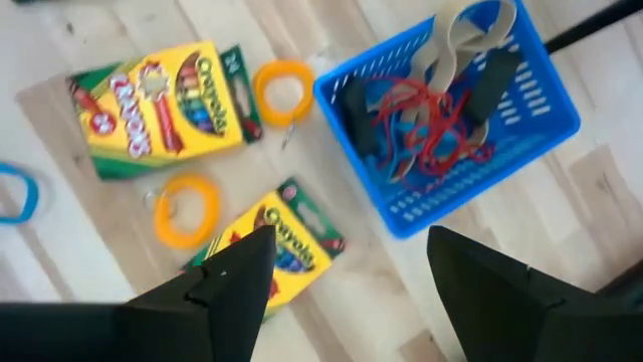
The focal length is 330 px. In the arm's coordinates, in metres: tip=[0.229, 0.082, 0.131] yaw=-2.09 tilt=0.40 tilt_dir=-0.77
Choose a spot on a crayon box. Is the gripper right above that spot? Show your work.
Crayon box: pixel (308, 237)
Where the gripper would land: (315, 211)
Error right in the picture ~ -0.005 m
Error up in the picture ~ -0.019 m
Picture right, in the arm's axes = (cos(yaw), sin(yaw)) = (cos(-2.09), sin(-2.09)) = (-0.496, -0.868)
Picture up, in the arm's axes = (-sin(yaw), cos(yaw)) = (0.868, -0.496)
Move = error right * picture right + error up * picture up = -0.005 * (-0.496, -0.868) + (-0.019) * (0.868, -0.496) = (-0.014, 0.014) m
New position = tip + move = (0.229, 0.082) + (-0.014, 0.014) = (0.215, 0.096) m
Distance to move = sqrt((-0.014)**2 + 0.014**2) = 0.01980 m
Lined up (within 0.02 m)? 0.01980 < 0.02, so yes
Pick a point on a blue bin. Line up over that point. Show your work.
Blue bin: pixel (534, 120)
Where the gripper would land: (315, 211)
Error right in the picture ~ 0.161 m
Error up in the picture ~ 0.069 m
Picture right, in the arm's axes = (cos(yaw), sin(yaw)) = (cos(-2.09), sin(-2.09)) = (-0.496, -0.868)
Picture up, in the arm's axes = (-sin(yaw), cos(yaw)) = (0.868, -0.496)
Move = error right * picture right + error up * picture up = 0.161 * (-0.496, -0.868) + 0.069 * (0.868, -0.496) = (-0.020, -0.174) m
New position = tip + move = (0.229, 0.082) + (-0.020, -0.174) = (0.209, -0.092) m
Distance to move = sqrt((-0.020)**2 + (-0.174)**2) = 0.175 m
Lined up before moving (within 0.02 m)? 0.175 >= 0.02, so no
